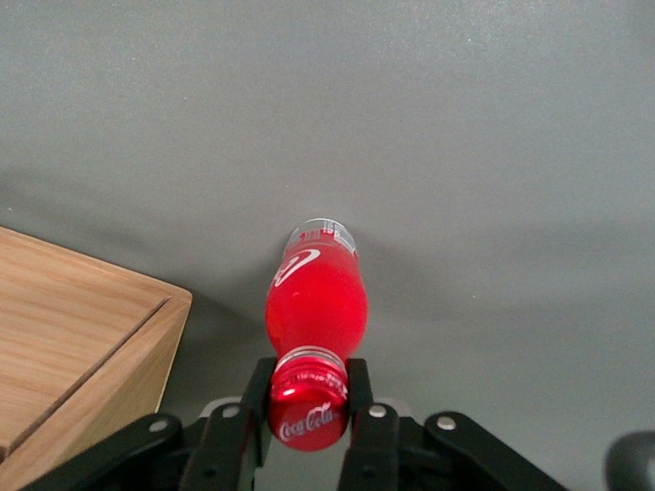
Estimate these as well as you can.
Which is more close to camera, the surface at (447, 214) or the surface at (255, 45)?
The surface at (255, 45) is nearer.

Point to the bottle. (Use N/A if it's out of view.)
(315, 301)

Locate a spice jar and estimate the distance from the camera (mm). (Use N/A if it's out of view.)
N/A

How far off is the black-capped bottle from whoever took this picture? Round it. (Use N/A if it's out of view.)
N/A

